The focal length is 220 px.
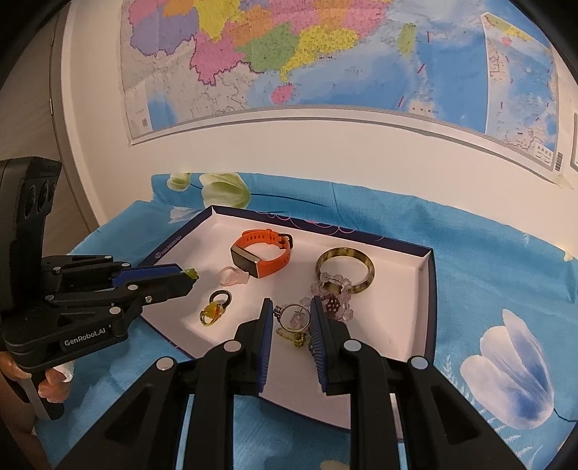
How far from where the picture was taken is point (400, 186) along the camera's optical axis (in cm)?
26.7

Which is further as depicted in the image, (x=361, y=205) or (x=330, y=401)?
(x=361, y=205)

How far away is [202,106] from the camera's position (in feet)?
1.05

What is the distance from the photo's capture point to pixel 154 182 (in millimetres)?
477

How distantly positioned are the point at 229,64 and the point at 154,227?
1.005ft

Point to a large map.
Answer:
(325,58)

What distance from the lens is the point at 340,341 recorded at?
0.09 m

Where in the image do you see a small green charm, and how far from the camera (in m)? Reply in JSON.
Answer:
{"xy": [190, 274], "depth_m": 0.165}

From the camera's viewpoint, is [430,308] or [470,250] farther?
[470,250]

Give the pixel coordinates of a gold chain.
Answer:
(294, 336)

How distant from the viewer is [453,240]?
239 mm

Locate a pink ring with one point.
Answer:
(233, 277)

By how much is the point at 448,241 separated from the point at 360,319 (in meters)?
0.18

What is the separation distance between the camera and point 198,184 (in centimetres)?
40.5

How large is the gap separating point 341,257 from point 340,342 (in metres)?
0.17

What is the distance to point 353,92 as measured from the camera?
0.722 ft

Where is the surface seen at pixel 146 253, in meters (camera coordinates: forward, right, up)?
(0.282, -0.215, -0.006)

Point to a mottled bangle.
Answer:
[345, 269]

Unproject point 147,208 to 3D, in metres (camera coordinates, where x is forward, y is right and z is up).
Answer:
(0.410, -0.315, 0.092)

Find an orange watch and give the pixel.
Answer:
[262,253]

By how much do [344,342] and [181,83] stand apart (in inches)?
18.83

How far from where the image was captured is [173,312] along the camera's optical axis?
7.91 inches

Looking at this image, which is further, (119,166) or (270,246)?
(119,166)
